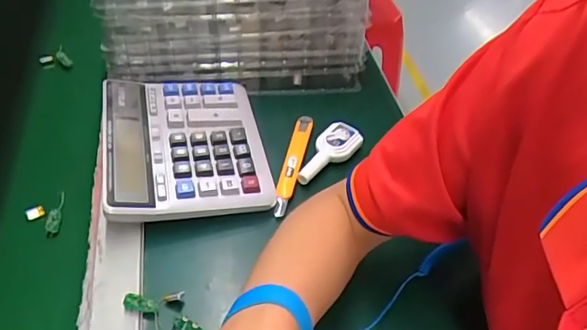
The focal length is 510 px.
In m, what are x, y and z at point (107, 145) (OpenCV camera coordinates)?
(-0.177, -0.019, 0.483)

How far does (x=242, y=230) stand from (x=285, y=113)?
20.3cm

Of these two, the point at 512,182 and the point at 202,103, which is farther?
the point at 202,103

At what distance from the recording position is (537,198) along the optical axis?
0.28 m

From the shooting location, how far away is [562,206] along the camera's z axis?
10.17 inches

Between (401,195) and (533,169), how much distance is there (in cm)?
8.6

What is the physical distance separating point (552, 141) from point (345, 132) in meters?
0.28

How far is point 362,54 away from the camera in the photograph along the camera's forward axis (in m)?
0.60

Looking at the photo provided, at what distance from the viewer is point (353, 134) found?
538 millimetres

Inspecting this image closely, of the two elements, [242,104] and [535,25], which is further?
[242,104]

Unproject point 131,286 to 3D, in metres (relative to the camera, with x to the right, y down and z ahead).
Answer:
(-0.135, 0.101, 0.423)

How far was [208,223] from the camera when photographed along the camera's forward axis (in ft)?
1.55

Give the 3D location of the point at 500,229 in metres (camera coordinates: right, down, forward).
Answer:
(0.127, 0.040, 0.313)

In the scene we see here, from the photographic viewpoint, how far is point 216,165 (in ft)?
1.60

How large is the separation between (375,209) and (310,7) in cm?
28.1

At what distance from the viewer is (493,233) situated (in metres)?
0.32

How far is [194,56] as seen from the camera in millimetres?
570

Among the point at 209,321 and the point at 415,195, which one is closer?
the point at 415,195

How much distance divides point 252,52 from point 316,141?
0.13 meters

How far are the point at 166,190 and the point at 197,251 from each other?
0.06 meters

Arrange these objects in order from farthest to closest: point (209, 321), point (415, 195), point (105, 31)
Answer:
point (105, 31)
point (209, 321)
point (415, 195)

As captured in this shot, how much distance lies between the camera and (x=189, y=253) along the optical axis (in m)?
0.46

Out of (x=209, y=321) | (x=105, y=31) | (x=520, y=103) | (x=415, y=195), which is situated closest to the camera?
(x=520, y=103)
